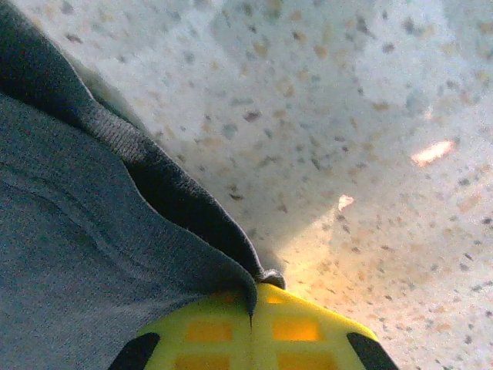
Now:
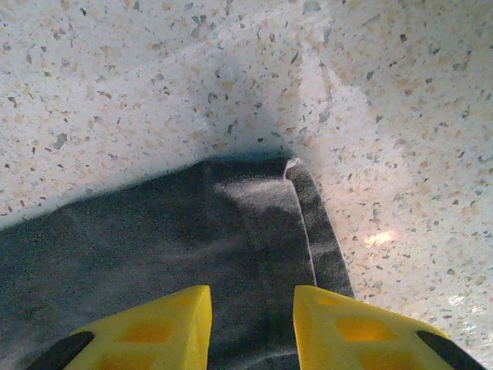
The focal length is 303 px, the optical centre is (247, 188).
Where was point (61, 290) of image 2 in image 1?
out of view
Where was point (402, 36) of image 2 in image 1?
out of view
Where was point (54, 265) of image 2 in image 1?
out of view
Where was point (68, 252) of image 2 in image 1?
out of view
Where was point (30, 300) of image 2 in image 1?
out of view
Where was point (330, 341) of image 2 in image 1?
on the gripper
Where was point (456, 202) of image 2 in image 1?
out of view
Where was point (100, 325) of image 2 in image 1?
on the gripper
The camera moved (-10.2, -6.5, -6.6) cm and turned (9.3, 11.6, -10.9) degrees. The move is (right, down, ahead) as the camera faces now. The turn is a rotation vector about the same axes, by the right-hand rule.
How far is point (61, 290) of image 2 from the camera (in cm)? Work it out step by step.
Match in image 1: out of view, so can't triangulate
Depth ≈ 13.4 cm
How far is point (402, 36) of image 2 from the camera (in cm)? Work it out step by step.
Match in image 1: out of view, so can't triangulate
Depth ≈ 9.7 cm
